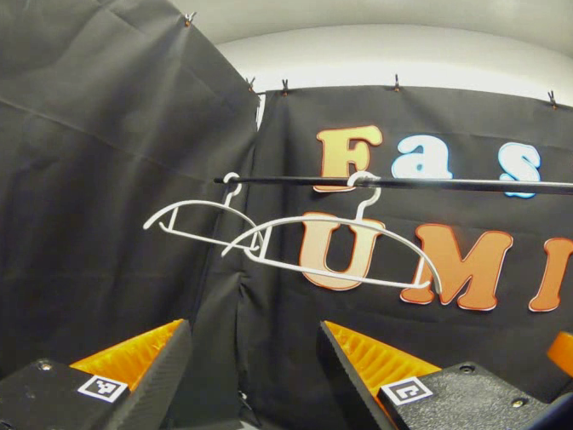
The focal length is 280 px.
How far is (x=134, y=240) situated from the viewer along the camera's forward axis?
0.674 m

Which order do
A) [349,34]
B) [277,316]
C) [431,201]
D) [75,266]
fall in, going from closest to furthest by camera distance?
[75,266] → [431,201] → [277,316] → [349,34]

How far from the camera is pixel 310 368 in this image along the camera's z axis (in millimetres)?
904

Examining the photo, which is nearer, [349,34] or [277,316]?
[277,316]

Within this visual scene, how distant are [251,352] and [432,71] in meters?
2.434

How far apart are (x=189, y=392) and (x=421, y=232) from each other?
3.518 feet

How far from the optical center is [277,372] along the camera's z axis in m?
0.960

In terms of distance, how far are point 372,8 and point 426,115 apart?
196.1cm

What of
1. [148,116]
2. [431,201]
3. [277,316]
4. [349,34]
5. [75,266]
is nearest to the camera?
[75,266]

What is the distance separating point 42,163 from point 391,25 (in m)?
2.897

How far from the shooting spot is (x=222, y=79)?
983 millimetres

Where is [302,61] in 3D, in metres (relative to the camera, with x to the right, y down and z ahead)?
(0.191, -1.657, 2.227)

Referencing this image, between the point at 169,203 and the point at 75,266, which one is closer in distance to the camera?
the point at 75,266

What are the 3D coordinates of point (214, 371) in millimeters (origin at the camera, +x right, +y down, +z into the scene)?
(-279, 750, 933)

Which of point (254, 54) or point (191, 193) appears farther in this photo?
point (254, 54)

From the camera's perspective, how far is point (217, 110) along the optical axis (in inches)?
38.45

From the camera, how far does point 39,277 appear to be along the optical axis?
1.306 ft

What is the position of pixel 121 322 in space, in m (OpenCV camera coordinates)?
(-0.461, 0.362, 0.621)

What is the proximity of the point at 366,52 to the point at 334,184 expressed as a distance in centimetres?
225.4

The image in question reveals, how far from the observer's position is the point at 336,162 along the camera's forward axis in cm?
102.8

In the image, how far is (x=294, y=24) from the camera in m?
2.125

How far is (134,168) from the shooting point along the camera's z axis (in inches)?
25.55

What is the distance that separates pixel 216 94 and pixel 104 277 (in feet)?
2.793
